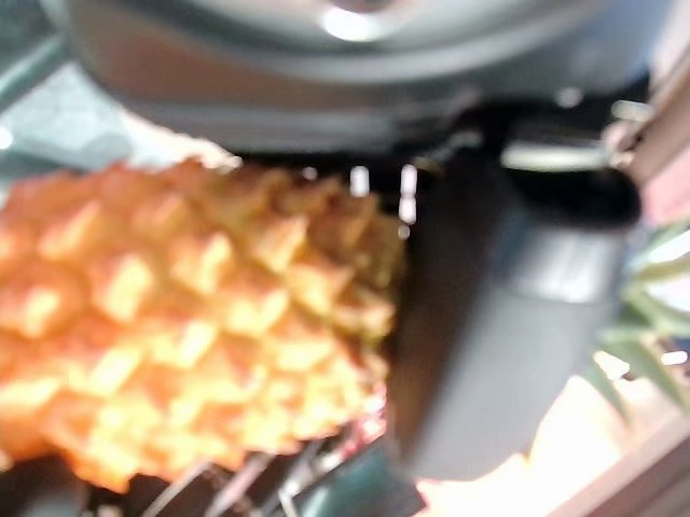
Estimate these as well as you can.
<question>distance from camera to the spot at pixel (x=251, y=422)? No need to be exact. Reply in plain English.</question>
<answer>Relative to the camera, the spot at pixel (x=251, y=422) sits at a depth of 4 inches.</answer>
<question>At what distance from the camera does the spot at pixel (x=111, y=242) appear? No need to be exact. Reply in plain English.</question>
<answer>From the viewpoint of this photo, the spot at pixel (x=111, y=242) is 3 inches away.</answer>
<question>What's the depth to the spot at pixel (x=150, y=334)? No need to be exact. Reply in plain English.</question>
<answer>Along the camera's viewing axis, the spot at pixel (x=150, y=334) is 3 inches out.</answer>
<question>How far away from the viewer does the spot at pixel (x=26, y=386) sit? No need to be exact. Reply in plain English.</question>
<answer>The spot at pixel (x=26, y=386) is at a depth of 3 inches.</answer>
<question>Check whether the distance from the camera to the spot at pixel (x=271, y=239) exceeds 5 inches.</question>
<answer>no</answer>
